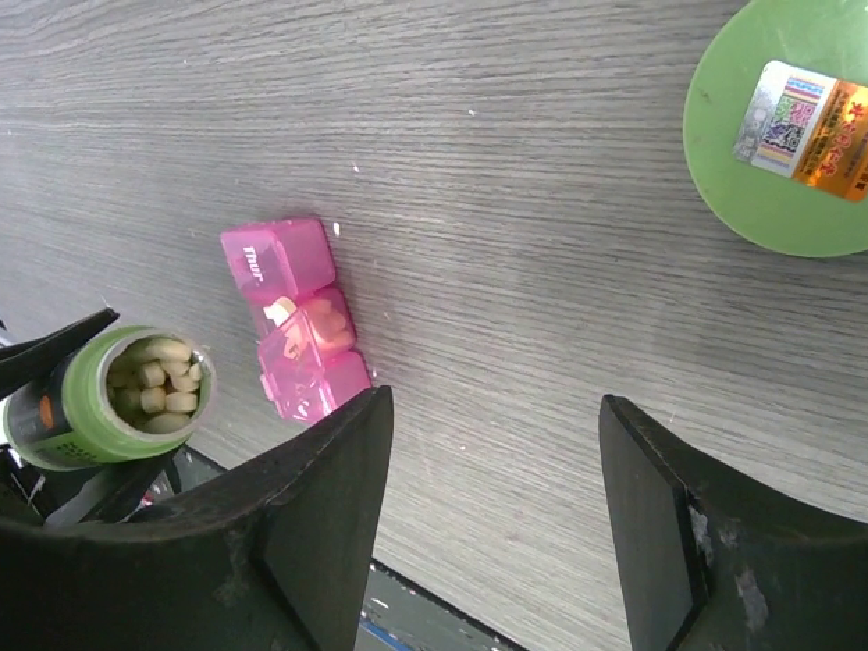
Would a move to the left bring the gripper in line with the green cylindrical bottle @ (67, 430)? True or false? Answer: true
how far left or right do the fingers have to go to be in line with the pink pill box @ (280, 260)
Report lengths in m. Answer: left 0.078 m
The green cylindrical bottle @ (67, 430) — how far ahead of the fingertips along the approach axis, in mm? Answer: approximately 26 mm
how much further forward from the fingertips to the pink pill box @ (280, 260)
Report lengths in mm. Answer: approximately 77 mm
